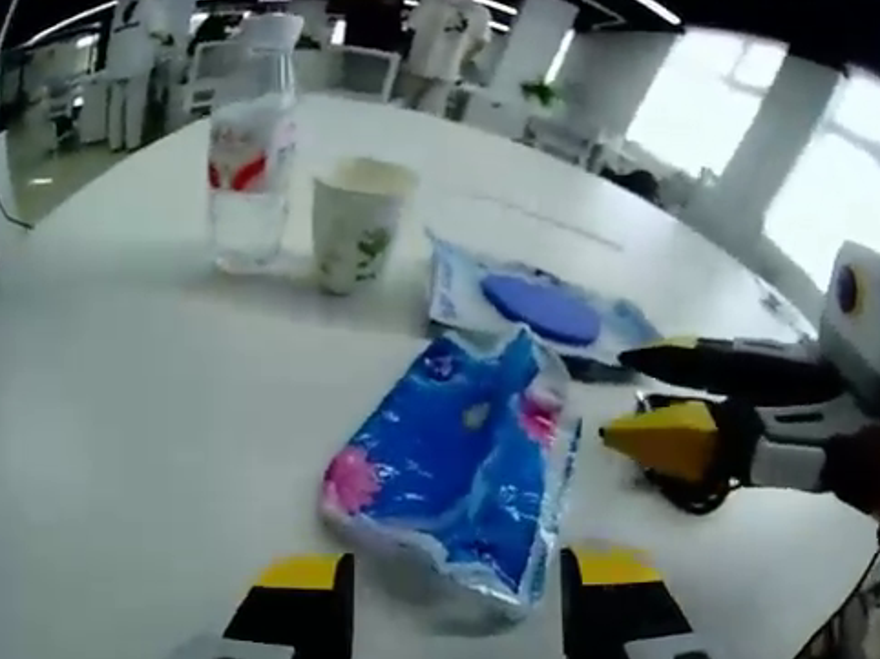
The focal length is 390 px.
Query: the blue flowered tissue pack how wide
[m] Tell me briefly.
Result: Looks like 0.109 m.
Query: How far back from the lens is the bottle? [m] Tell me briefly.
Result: The bottle sits about 0.165 m away.
